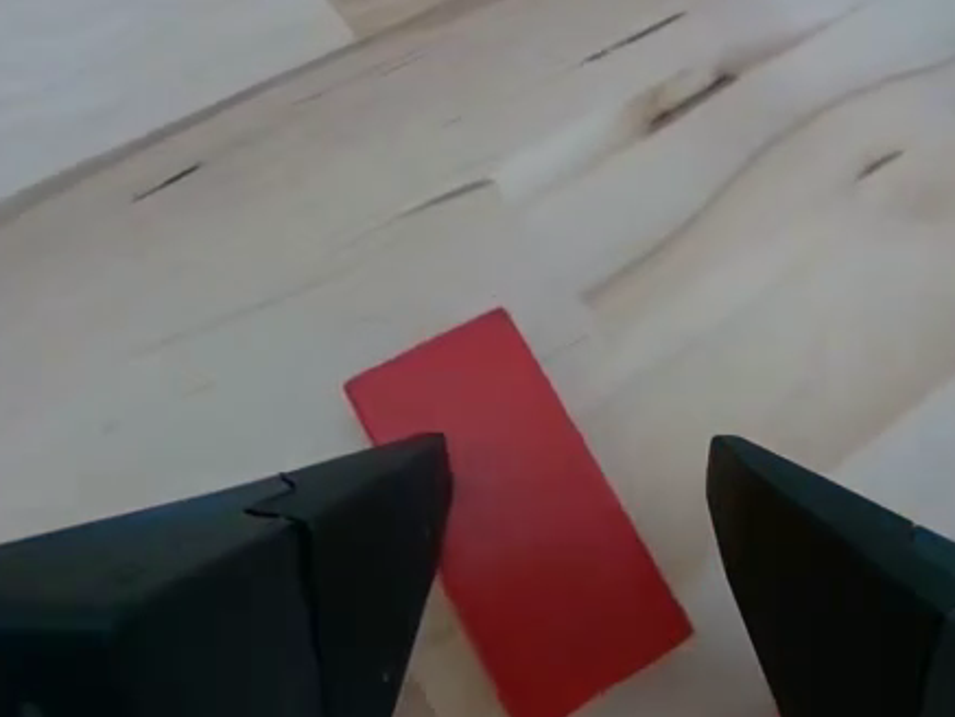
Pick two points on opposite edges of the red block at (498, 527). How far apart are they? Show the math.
True size ~ 2.5 cm
Endpoints: (441, 557), (601, 476)
Size in pixels = sqrt((601 - 441)**2 + (557 - 476)**2) = 179 px
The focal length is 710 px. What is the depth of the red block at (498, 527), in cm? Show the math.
Depth = focal length * true size / size in pixels = 710 * 2.5 / 179 = 9.9 cm
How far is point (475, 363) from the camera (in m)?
0.105
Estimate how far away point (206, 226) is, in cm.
12.0
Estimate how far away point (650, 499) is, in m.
0.110
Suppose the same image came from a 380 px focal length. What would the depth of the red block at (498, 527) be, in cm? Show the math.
Depth = focal length * true size / size in pixels = 380 * 2.5 / 179 = 5.3 cm
